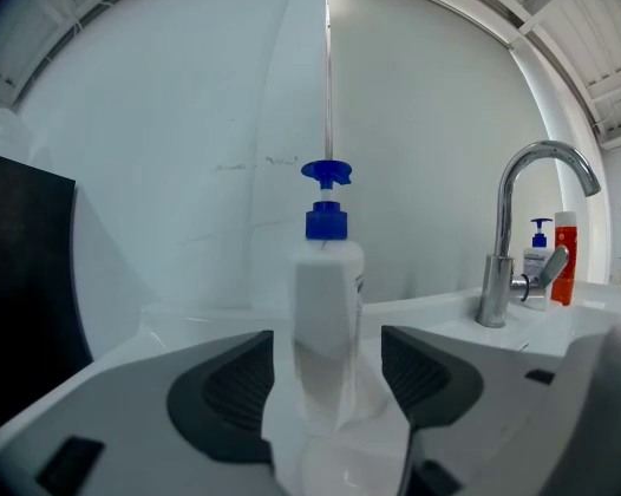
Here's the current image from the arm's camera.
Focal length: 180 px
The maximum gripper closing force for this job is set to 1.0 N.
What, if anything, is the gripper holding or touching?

The gripper does not appear to be holding anything, although a white bottle stands in line with the gap between its fingers.

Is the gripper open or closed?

It is open.

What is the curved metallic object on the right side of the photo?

It is a chrome faucet with a curved spout.

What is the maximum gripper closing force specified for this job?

The maximum gripper closing force is 1.0 N.

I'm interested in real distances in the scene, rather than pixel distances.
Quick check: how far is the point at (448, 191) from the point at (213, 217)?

529 millimetres

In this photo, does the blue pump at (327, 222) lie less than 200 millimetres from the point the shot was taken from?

Yep

